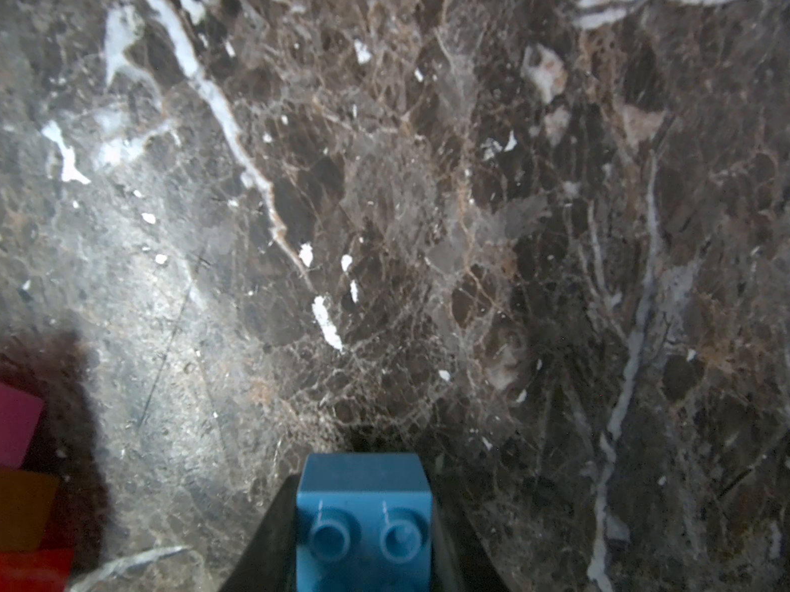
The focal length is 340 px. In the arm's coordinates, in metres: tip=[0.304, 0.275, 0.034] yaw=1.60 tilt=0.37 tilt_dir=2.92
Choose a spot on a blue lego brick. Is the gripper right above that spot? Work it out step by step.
Blue lego brick: pixel (364, 497)
Where the gripper would land: (360, 492)
Gap right in the image ≈ -0.001 m
Gap up in the image ≈ 0.010 m
Image right, in the arm's axes = (cos(yaw), sin(yaw)) = (cos(1.60), sin(1.60)) = (-0.029, 1.000)
Image up, in the arm's axes = (-sin(yaw), cos(yaw)) = (-1.000, -0.029)
Move = gap right · image right + gap up · image up = -0.001 · (-0.029, 1.000) + 0.010 · (-1.000, -0.029) = (-0.010, -0.001) m
New position = tip + move = (0.304, 0.275) + (-0.010, -0.001) = (0.294, 0.274) m
Length of the move = √((-0.010)² + (-0.001)²) = 0.010 m
Lined up (within 0.02 m)? 0.010 < 0.02, so yes
